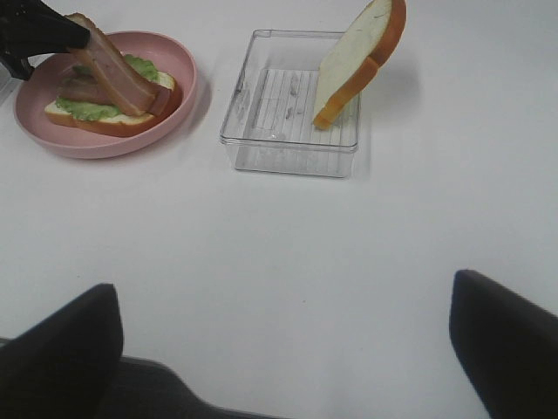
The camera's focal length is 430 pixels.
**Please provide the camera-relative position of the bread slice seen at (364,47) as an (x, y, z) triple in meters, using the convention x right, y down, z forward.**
(0.082, -0.139, 0.418)

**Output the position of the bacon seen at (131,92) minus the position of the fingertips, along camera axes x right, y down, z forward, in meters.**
(-0.159, -0.140, 0.350)

